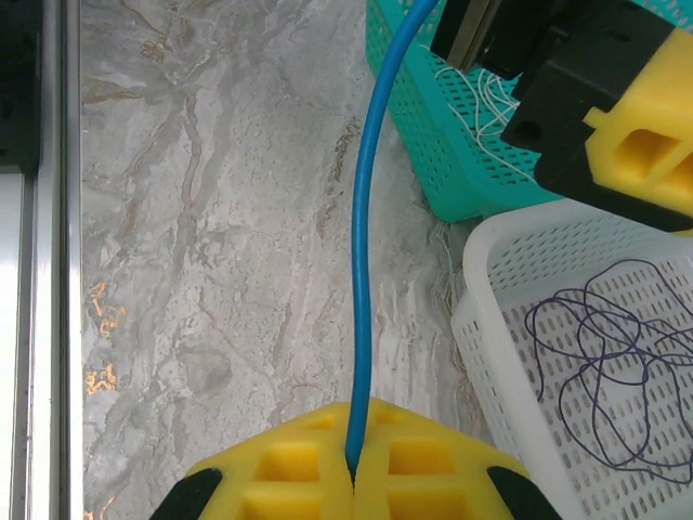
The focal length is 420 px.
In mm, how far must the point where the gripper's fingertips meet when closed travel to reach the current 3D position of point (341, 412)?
12

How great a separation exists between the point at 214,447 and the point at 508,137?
9.74 inches

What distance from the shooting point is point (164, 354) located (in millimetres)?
271

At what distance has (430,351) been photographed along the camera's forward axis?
31.7 cm

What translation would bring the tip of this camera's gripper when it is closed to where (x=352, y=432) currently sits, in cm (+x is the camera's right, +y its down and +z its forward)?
(0.0, -0.7, -2.3)

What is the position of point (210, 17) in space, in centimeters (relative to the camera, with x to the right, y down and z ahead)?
(-12.4, -21.9, 37.9)

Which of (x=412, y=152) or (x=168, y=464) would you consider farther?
(x=412, y=152)

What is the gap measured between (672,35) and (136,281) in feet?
0.96

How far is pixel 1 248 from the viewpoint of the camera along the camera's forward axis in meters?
0.27

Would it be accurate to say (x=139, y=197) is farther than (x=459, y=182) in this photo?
Yes

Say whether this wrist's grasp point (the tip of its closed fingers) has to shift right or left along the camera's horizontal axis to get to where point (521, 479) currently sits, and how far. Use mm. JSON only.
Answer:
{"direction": "right", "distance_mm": 23}

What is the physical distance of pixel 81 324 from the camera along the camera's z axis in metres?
0.27

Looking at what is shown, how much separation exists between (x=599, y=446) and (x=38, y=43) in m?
0.53

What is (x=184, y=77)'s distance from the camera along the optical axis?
1.148 feet

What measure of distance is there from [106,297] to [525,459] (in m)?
0.26

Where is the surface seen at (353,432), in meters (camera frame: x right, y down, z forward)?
(0.001, 0.029, 0.071)

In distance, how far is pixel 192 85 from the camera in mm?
349

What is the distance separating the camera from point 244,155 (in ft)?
1.11

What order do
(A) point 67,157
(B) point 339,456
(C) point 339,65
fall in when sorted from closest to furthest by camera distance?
(B) point 339,456, (A) point 67,157, (C) point 339,65

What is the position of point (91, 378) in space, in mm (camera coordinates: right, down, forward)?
(-157, 72, 256)

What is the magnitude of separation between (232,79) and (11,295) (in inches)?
9.10

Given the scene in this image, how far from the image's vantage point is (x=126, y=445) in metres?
0.25

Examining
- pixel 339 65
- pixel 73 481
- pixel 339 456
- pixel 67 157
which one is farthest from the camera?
pixel 339 65

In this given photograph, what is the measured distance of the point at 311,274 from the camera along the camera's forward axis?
1.035 ft

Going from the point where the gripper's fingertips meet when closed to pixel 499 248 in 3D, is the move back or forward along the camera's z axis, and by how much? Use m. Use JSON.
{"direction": "forward", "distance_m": 0.160}

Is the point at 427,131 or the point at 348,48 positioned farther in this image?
the point at 348,48

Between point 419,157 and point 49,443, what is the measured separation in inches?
12.24
